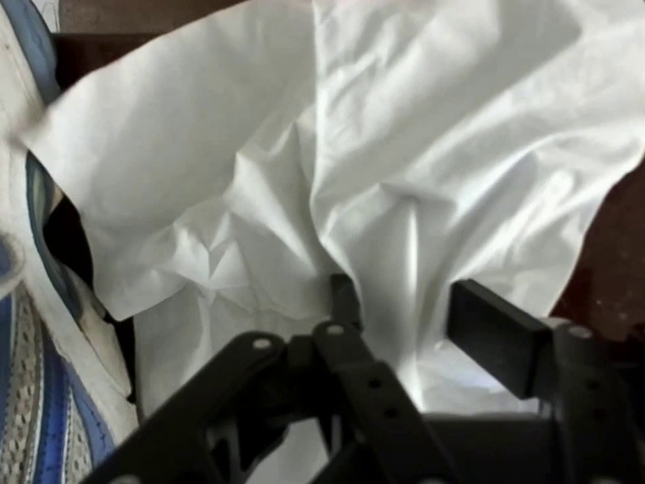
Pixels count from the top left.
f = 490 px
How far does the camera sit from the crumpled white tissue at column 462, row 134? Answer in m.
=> ~0.136 m
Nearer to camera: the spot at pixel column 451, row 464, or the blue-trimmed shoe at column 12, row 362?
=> The spot at pixel column 451, row 464
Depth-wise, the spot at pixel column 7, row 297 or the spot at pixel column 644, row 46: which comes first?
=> The spot at pixel column 644, row 46
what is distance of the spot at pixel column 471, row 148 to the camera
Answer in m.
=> ~0.137 m
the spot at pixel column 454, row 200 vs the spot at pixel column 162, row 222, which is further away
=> The spot at pixel column 162, row 222
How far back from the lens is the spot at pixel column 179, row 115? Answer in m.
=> ~0.165 m
